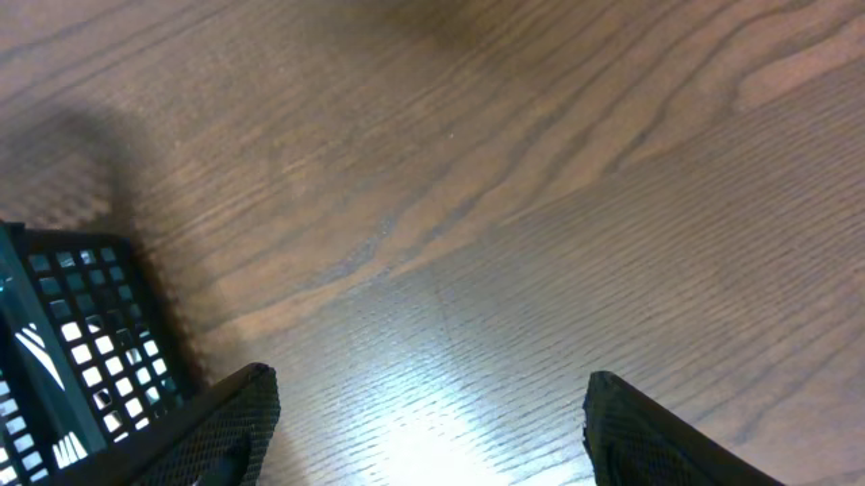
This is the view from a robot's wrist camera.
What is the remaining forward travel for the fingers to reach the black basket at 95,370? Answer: 0.097 m
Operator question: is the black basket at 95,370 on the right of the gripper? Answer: no
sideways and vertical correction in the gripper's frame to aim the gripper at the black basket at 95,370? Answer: 0.166 m left, 0.077 m down
